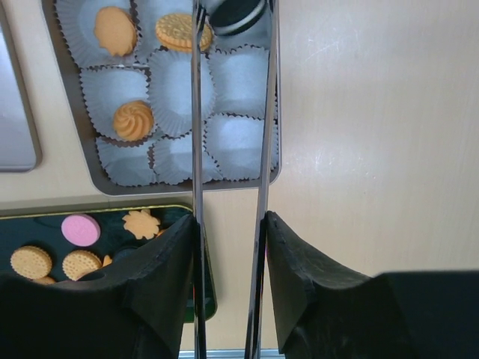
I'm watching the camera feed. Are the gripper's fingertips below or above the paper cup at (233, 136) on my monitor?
below
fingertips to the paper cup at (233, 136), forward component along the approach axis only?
~0.140 metres
